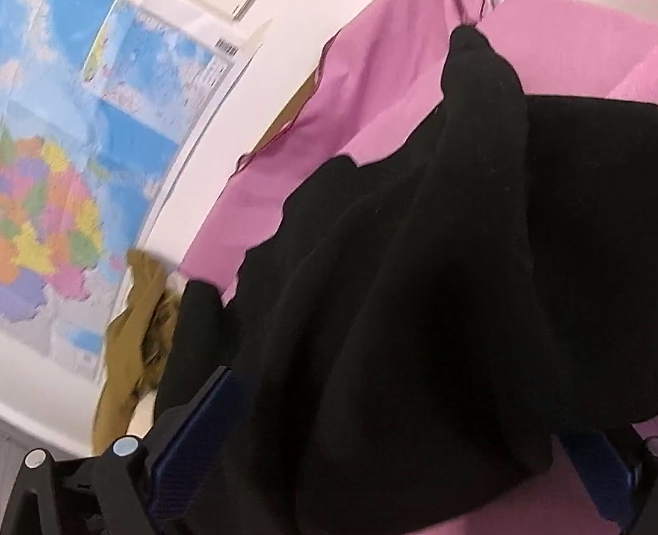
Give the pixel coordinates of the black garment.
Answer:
(447, 271)

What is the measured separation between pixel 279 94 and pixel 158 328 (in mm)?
336

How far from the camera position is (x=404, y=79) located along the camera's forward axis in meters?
0.359

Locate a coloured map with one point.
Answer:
[38, 150]

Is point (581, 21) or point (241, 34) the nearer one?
point (581, 21)

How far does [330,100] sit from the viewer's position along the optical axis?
1.235ft

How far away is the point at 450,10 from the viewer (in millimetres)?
302

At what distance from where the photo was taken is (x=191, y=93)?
39.9cm

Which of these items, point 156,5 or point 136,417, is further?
point 136,417

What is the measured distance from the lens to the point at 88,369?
0.800m

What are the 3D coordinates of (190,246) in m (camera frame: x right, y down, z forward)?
(-0.216, -0.032, 0.545)

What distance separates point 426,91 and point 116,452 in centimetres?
28.0

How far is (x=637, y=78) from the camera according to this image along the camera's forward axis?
11.2 cm

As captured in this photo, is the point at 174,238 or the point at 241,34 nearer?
the point at 241,34

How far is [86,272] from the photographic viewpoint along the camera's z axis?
23.09 inches

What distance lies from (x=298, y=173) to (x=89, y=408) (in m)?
1.069

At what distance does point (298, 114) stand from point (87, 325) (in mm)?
656

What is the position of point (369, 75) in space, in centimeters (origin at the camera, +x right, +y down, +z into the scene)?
(3.8, -20.8, 36.3)

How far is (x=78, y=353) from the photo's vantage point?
29.90 inches
